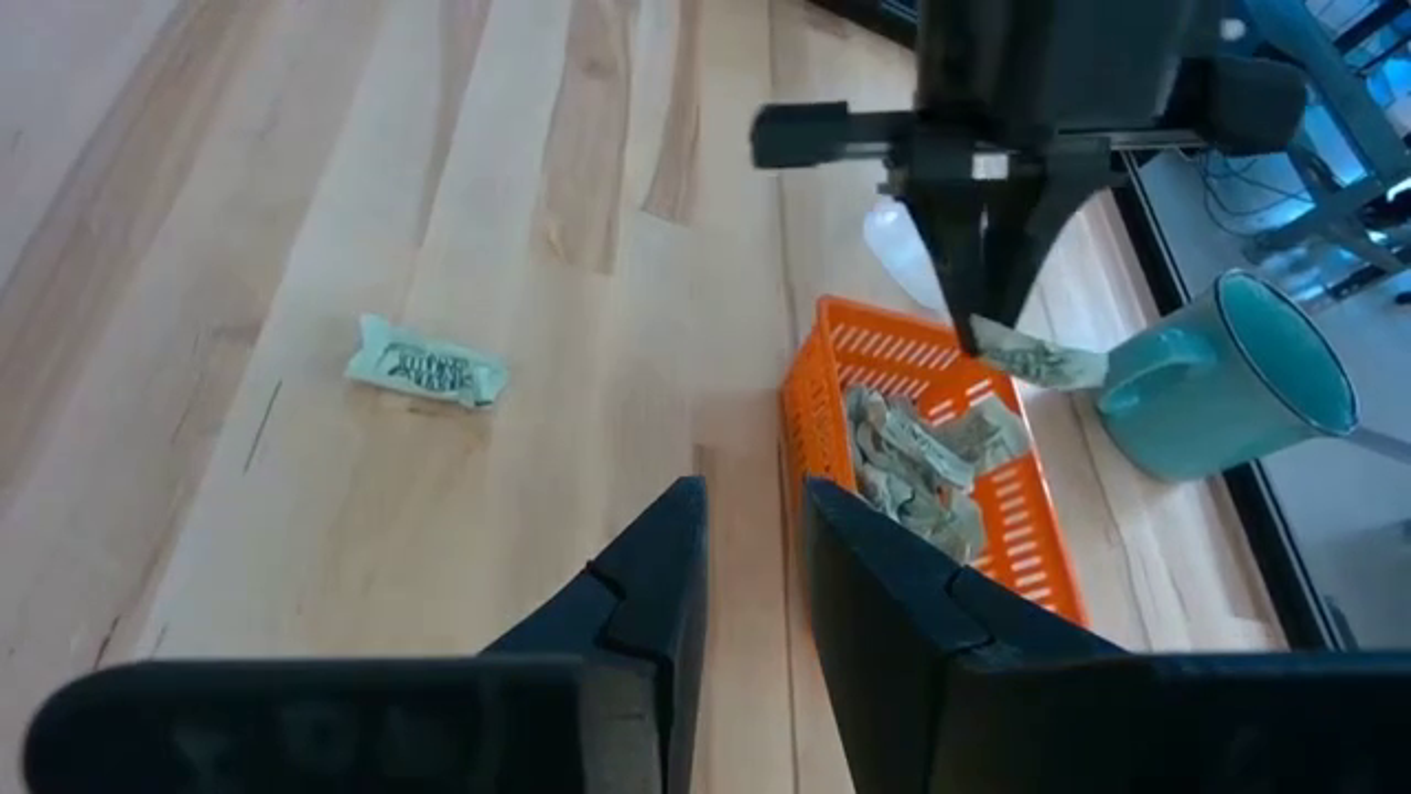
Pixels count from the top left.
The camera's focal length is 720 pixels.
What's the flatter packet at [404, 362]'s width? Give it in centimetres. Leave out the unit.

2.3

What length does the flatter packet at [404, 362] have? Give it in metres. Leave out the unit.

0.055

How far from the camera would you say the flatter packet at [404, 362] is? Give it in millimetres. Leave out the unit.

276

